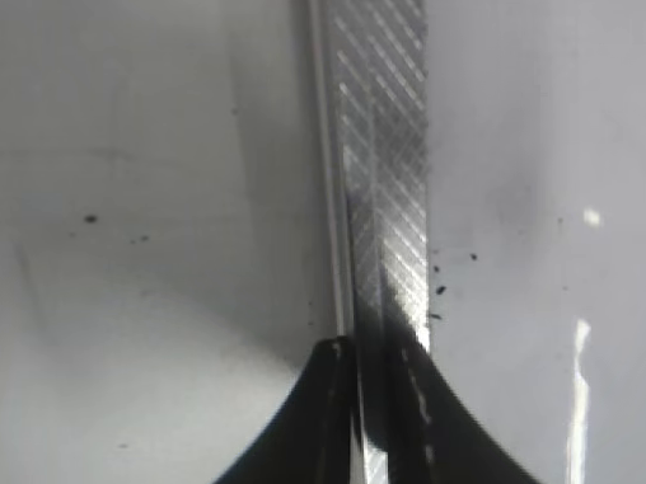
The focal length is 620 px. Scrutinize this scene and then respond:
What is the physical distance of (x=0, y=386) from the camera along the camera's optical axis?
113 millimetres

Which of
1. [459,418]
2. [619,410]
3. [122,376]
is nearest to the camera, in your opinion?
[459,418]

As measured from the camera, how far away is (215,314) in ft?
0.382

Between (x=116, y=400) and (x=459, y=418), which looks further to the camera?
(x=116, y=400)

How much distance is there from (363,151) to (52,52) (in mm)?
50

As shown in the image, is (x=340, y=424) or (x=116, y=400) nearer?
(x=340, y=424)

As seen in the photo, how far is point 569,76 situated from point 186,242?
0.074 metres

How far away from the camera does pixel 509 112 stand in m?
0.110

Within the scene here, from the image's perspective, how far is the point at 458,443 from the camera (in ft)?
0.275

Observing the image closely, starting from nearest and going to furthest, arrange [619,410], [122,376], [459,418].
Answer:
[459,418] < [122,376] < [619,410]

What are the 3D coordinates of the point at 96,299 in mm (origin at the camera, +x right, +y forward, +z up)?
(-39, 111, -10)

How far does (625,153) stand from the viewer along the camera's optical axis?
118 mm

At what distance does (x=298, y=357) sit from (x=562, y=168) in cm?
6.2

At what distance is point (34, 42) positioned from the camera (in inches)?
3.77

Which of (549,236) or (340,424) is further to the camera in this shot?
(549,236)

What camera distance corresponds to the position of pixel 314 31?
0.329ft

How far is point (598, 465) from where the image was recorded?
0.149 m

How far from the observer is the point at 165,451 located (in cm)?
12.5

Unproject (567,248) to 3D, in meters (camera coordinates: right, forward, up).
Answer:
(0.049, 0.123, -0.001)

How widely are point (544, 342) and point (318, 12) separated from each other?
81mm

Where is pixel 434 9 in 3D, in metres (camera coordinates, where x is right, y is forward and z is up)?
(0.018, 0.101, 0.038)

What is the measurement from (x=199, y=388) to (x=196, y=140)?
0.048 metres

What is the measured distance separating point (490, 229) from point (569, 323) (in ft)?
0.098
